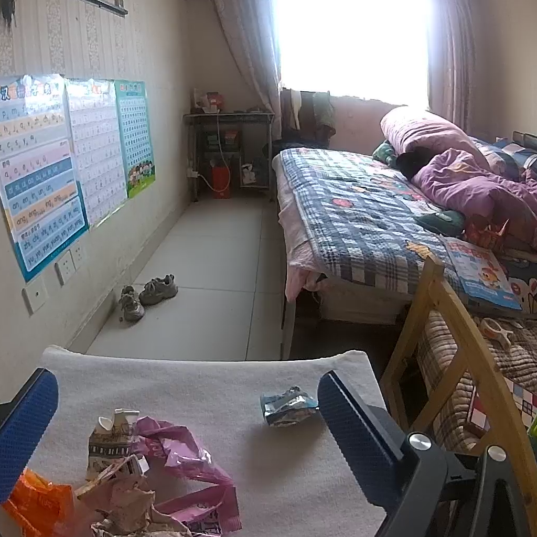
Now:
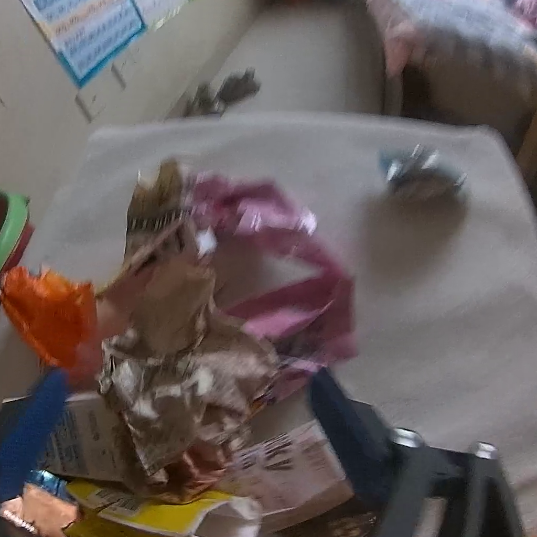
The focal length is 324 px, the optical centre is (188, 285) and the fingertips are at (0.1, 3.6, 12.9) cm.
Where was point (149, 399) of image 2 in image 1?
out of view
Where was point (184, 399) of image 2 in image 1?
out of view
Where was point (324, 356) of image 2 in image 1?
[221, 529]
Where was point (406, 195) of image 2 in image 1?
[279, 422]
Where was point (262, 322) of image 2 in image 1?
[180, 514]
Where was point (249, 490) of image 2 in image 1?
out of view
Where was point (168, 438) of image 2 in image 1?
out of view
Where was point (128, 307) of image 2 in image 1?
[93, 504]
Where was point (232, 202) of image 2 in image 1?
[157, 438]
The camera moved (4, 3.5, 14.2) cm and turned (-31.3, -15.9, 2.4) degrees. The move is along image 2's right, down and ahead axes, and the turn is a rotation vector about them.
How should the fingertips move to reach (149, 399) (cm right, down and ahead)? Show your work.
Same point in image 1: out of view, so can't triangulate
Estimated depth ≈ 13.4 cm
Right of the camera ≈ -1.7 cm
Down from the camera ≈ 4.9 cm
Offset = (right, down, depth) − fingertips = (-1.7, 4.9, 13.4) − (0.1, 3.6, 12.9) = (-1.8, 1.3, 0.5) cm
Between the fingers? maybe
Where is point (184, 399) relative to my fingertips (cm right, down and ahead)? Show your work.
Same point in image 1: out of view, so can't triangulate
Estimated depth ≈ 13.1 cm
Right of the camera ≈ -0.1 cm
Down from the camera ≈ 4.8 cm
Offset = (right, down, depth) − fingertips = (-0.1, 4.8, 13.1) − (0.1, 3.6, 12.9) = (-0.2, 1.2, 0.2) cm
Between the fingers? maybe
